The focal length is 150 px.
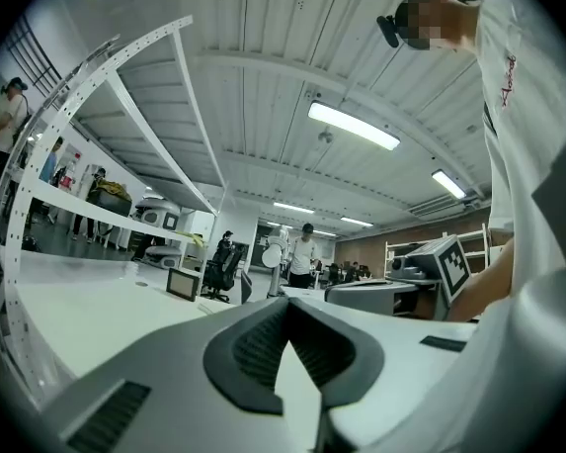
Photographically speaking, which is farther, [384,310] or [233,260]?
[233,260]

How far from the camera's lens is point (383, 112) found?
1.215m

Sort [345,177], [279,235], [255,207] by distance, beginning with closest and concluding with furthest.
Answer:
[279,235]
[345,177]
[255,207]

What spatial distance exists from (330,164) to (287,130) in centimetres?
113.1

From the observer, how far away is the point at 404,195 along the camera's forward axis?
10.285 ft

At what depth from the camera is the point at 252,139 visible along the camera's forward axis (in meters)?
2.426

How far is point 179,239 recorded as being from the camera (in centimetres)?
107.3

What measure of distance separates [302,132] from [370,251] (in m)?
4.417

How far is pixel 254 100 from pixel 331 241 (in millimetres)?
4365

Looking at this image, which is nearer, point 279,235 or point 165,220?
point 279,235

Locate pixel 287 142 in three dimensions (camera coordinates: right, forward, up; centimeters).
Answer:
(8.3, 238.0, 145.6)

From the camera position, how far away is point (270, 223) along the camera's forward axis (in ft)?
15.274

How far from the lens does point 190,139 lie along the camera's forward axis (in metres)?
1.102

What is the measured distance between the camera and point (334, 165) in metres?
2.751

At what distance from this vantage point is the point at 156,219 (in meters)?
0.989

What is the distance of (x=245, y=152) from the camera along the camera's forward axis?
2.823 m

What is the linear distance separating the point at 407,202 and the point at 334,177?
2.350 m

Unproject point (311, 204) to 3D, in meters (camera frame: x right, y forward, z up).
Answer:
(0.918, 4.686, 0.714)

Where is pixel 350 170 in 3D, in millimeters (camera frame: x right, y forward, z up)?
(1381, 2788, 1145)

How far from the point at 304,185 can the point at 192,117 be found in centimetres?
310.6

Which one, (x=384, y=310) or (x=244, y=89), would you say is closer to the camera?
(x=384, y=310)

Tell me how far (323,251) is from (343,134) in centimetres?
355.8

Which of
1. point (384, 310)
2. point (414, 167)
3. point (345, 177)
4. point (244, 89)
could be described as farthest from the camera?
point (345, 177)
